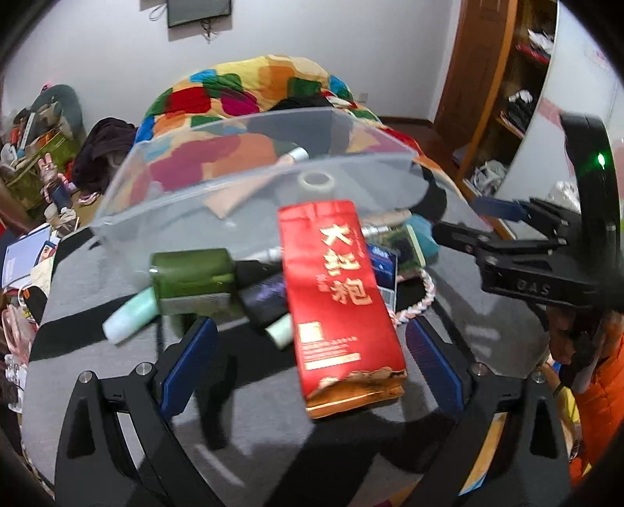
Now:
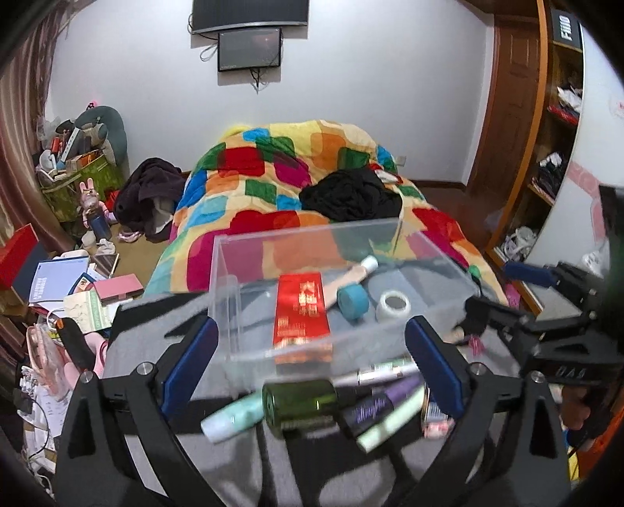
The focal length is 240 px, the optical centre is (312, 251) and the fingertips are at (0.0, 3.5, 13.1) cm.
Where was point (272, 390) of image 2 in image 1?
[155, 260]
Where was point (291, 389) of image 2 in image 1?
[177, 258]
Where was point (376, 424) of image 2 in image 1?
[288, 308]
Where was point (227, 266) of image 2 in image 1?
[151, 174]
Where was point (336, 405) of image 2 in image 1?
[234, 282]
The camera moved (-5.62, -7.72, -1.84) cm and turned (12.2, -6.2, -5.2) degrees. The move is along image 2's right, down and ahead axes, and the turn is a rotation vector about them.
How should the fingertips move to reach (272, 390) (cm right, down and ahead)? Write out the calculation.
In image 1: (155, 260)
Lens distortion: too large to triangulate
Depth by eye ≈ 14.9 cm
Right of the camera ≈ -2.8 cm
Down from the camera ≈ 9.9 cm
From the fingertips = (right, down, depth) - fingertips = (-2.8, 9.9, 14.9) - (0.0, 3.5, 13.1) = (-2.8, 6.4, 1.8) cm
Between the fingers? no
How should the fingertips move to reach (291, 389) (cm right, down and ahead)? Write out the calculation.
In image 1: (177, 258)
Lens distortion: too large to triangulate
Depth by eye ≈ 15.5 cm
Right of the camera ≈ -1.5 cm
Down from the camera ≈ 10.1 cm
From the fingertips = (right, down, depth) - fingertips = (-1.5, 10.1, 15.5) - (0.0, 3.5, 13.1) = (-1.5, 6.6, 2.4) cm
Between the fingers? no
